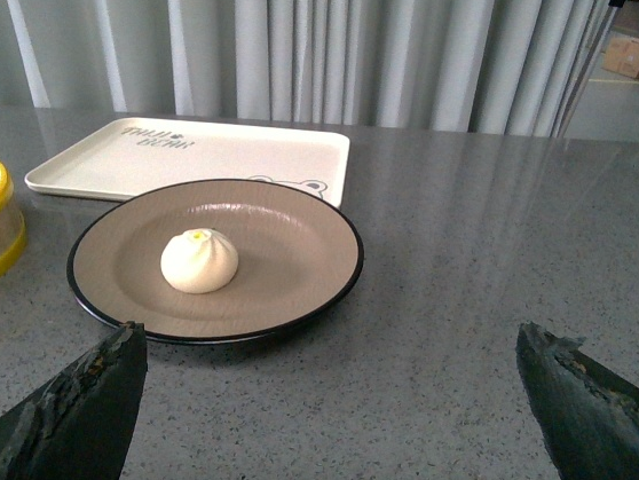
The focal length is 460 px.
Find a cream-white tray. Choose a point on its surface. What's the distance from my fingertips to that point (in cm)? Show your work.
Where the fingertips would meet: pixel (321, 336), depth ≈ 10.0 cm
Cream-white tray: pixel (136, 156), depth ≈ 63.3 cm
Forward = object depth - fingertip depth = 63.3 - 10.0 = 53.3 cm
Right of the fingertips ≈ -21.5 cm
Down from the fingertips ≈ -13.0 cm
Total distance = √(forward² + right² + down²) = √(53.3² + (-21.5)² + (-13.0)²) = 58.9 cm
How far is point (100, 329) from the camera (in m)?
0.335
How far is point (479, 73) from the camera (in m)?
0.736
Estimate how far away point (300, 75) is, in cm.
72.6
